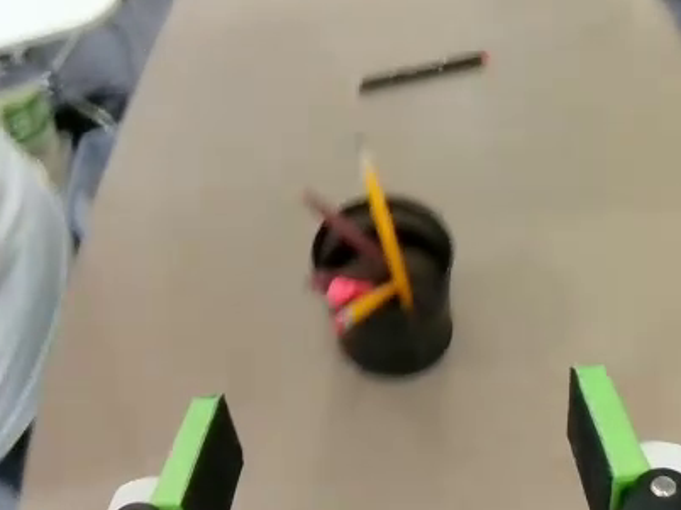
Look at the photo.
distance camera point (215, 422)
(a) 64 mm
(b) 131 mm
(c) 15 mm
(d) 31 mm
b
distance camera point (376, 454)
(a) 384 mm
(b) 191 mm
a
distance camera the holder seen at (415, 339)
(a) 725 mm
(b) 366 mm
b
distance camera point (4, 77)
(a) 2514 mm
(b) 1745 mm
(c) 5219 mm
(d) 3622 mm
a
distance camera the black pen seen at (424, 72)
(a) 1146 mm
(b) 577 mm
b
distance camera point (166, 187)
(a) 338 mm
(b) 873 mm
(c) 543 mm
c
